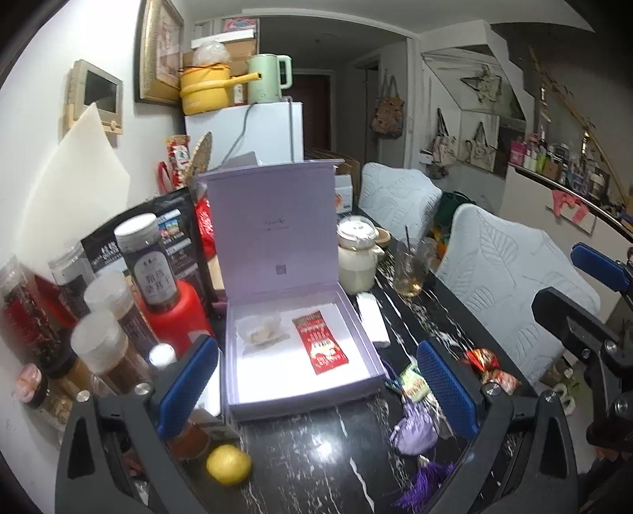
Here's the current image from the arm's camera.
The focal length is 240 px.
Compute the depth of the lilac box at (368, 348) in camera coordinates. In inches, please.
roughly 14.1 in
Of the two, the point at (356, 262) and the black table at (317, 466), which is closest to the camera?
the black table at (317, 466)
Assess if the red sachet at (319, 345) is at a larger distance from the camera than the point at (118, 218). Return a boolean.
true
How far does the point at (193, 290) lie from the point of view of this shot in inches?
roughly 12.6 in
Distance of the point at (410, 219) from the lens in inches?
roughly 28.0 in
